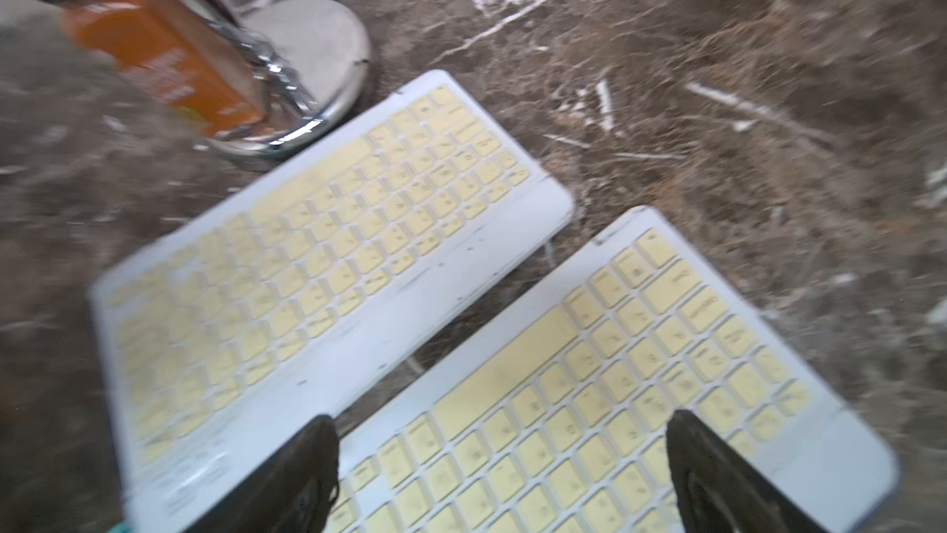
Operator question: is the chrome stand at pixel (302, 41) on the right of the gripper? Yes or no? no
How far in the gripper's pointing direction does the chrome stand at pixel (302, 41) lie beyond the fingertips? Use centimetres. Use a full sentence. Only counting the approach direction, the chrome stand at pixel (302, 41) is forward of the fingertip plane by 23.7 cm.
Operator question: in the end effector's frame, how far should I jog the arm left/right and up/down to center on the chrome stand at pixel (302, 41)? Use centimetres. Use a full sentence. The sideways and vertical offset from the gripper's axis to the chrome stand at pixel (302, 41) is 15.5 cm to the left and 8.9 cm up.
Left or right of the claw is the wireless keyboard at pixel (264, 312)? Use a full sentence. From the hand's current position, the wireless keyboard at pixel (264, 312) is to the left.
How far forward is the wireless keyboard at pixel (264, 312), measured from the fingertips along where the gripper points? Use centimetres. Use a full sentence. In the gripper's forward direction, the gap from the tips to the wireless keyboard at pixel (264, 312) measures 10.5 cm.
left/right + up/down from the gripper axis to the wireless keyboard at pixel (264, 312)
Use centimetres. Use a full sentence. The in-plane displacement from the gripper axis to the wireless keyboard at pixel (264, 312) amounts to 14.5 cm to the left and 4.8 cm down.
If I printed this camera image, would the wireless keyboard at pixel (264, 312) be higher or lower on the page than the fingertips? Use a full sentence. In the camera image, the wireless keyboard at pixel (264, 312) appears higher than the fingertips.
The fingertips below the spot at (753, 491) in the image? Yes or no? No.
